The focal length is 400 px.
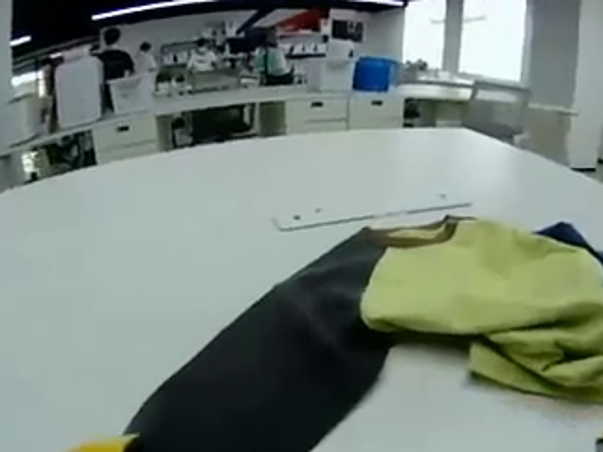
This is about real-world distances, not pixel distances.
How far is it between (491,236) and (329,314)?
21.7 cm

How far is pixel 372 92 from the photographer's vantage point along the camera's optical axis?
2.493 m

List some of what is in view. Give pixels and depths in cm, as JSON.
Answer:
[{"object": "table", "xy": [32, 288], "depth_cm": 40.6}]

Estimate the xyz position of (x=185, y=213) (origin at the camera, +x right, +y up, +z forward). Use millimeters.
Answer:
(-175, 21, 578)

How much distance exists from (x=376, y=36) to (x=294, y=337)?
25.851 ft

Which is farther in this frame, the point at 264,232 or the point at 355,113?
the point at 355,113

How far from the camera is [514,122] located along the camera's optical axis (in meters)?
2.412

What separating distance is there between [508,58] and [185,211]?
601.5 centimetres

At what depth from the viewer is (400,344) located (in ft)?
0.958

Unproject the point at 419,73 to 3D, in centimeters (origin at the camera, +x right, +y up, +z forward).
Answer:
(159.0, 222.2, 517.9)

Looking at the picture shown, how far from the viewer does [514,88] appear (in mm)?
2434

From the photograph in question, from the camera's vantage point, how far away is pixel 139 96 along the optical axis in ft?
7.107

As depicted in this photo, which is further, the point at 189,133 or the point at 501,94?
the point at 189,133

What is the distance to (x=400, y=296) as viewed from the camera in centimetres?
34.5

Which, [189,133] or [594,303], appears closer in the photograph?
[594,303]

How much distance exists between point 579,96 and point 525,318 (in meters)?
4.557

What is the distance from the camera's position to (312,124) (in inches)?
95.96

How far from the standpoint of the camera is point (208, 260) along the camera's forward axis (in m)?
0.441
